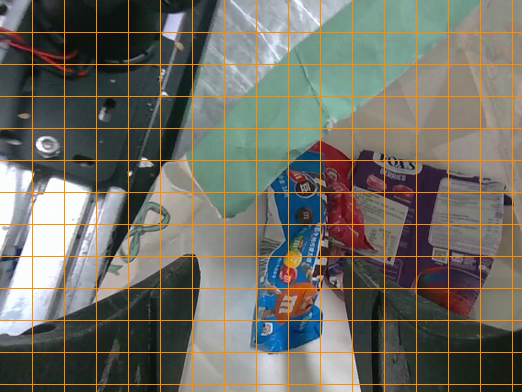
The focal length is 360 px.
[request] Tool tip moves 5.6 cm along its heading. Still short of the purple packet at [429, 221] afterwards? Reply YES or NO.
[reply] YES
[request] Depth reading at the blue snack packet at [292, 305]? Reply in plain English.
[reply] The blue snack packet at [292, 305] appears at a camera distance of 21.5 cm.
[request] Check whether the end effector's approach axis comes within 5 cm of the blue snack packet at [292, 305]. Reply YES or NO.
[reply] NO
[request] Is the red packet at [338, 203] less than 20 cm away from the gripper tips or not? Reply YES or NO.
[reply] YES
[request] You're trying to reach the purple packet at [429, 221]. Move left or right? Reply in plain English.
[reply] To bring the tool in line with the purple packet at [429, 221], nudge it right.
